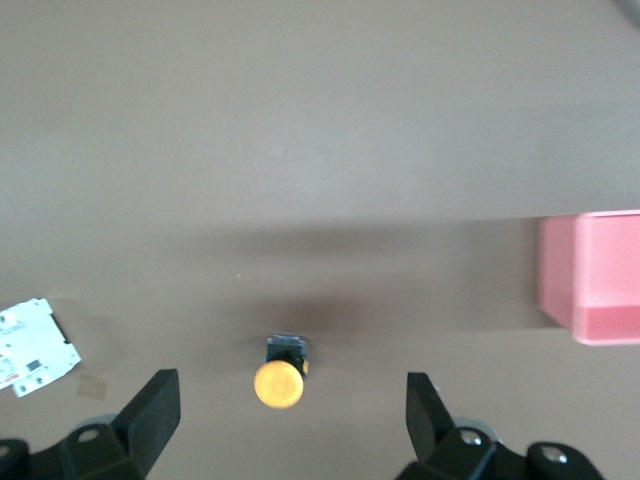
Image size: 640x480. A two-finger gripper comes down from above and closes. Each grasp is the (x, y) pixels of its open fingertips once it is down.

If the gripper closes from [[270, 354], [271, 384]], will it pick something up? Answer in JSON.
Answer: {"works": false, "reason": "too_narrow"}

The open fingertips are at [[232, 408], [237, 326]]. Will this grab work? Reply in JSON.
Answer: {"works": false, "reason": "misses"}

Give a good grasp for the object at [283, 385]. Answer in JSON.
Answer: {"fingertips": [[247, 361], [315, 378]]}

